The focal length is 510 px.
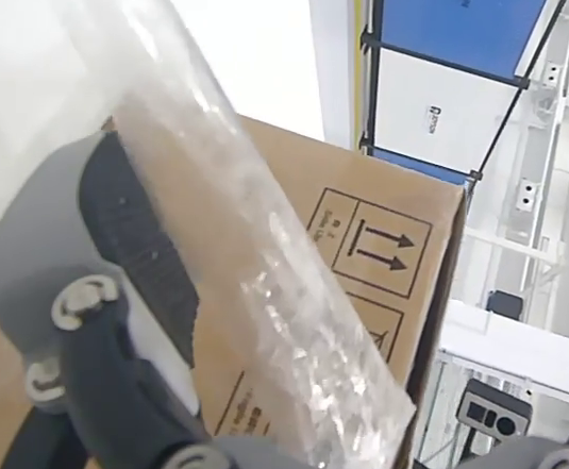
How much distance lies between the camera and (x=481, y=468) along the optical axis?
6.3 cm

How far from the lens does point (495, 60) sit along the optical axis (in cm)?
288.9

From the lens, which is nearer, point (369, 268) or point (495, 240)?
point (369, 268)

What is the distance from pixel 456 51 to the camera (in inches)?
117.02

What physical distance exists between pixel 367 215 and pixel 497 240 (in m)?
6.607

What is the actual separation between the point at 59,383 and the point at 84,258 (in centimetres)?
1.9

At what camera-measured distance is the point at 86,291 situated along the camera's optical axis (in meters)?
0.086

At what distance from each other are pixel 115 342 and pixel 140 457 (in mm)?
17

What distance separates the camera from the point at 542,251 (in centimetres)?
623.9

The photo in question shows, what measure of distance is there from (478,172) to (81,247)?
14.433 feet

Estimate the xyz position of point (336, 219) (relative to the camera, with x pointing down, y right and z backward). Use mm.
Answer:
(-6, 21, -211)

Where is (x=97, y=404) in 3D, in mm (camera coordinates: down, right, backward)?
(23, -25, -78)

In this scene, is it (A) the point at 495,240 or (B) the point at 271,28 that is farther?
(A) the point at 495,240

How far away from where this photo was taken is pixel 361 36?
317.9 centimetres

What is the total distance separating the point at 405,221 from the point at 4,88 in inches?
6.08

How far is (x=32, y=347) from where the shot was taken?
89mm

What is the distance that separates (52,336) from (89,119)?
166 mm

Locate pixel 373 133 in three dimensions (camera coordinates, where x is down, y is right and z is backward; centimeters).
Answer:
(-85.9, 75.9, -427.7)

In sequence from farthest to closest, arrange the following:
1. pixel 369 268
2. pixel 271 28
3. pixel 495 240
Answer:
pixel 495 240 > pixel 271 28 > pixel 369 268

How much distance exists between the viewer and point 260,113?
15.71 inches

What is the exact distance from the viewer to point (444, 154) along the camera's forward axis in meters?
4.119

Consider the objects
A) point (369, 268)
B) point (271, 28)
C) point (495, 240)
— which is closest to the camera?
point (369, 268)
